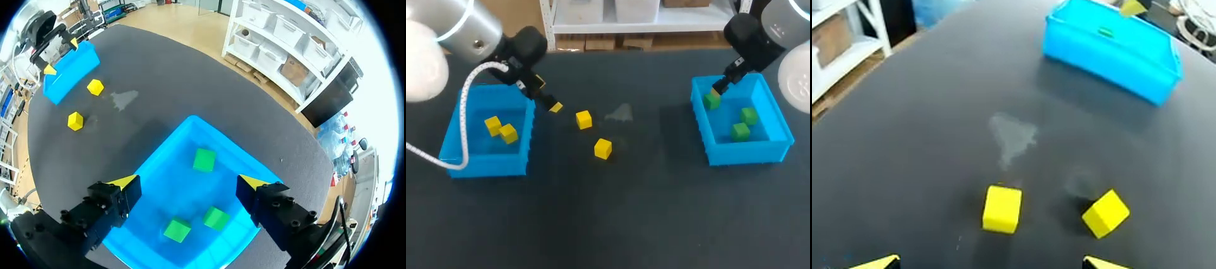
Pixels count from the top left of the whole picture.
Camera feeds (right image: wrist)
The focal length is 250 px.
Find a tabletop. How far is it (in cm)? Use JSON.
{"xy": [932, 107], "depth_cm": 30.9}
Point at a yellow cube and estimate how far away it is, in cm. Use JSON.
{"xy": [1003, 207], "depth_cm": 21.3}
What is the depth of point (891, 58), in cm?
36.6
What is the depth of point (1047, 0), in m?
0.517
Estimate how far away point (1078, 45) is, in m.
0.330
